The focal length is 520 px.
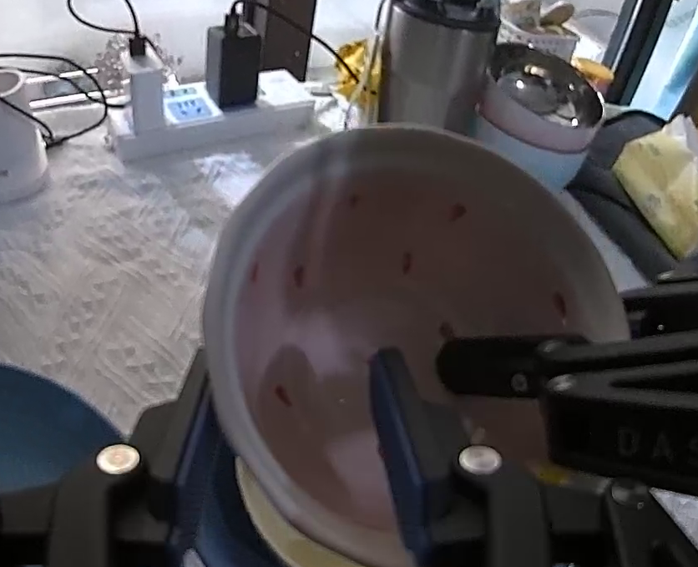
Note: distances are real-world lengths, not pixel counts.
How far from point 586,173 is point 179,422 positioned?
46.8cm

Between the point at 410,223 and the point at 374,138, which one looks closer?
the point at 374,138

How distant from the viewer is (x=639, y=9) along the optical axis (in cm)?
83.7

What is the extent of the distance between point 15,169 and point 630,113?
1.993 ft

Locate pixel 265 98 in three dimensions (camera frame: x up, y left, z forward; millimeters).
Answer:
(169, 75, 441)

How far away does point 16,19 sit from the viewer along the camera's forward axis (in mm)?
1328

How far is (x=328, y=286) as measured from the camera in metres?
0.160

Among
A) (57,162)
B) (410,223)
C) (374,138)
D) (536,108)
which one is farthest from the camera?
(536,108)

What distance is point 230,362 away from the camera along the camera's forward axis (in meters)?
0.101

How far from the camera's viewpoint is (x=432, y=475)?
80 millimetres

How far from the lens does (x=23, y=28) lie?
1.362m

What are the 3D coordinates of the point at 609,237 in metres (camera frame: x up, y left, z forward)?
(0.037, -0.242, 0.430)

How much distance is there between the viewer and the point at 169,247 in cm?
33.4

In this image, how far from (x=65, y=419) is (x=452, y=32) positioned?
33.3 centimetres

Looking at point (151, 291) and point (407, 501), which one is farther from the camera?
point (151, 291)

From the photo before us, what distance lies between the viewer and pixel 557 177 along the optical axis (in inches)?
16.08

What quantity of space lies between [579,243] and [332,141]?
80 mm

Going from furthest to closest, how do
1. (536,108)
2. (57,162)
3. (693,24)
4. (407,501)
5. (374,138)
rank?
(693,24) > (536,108) > (57,162) > (374,138) > (407,501)

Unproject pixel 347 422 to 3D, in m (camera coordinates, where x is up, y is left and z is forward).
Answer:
(-0.042, 0.000, 0.150)

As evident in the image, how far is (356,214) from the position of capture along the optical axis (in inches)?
6.14

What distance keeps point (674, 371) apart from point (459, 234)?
3.73 inches

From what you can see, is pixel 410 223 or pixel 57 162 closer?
pixel 410 223
